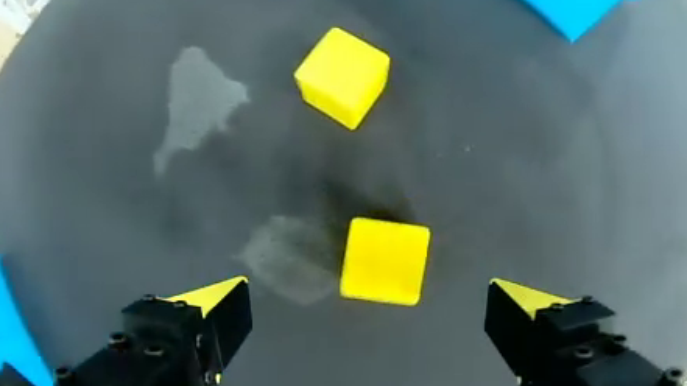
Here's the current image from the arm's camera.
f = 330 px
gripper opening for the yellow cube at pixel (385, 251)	3.1 cm
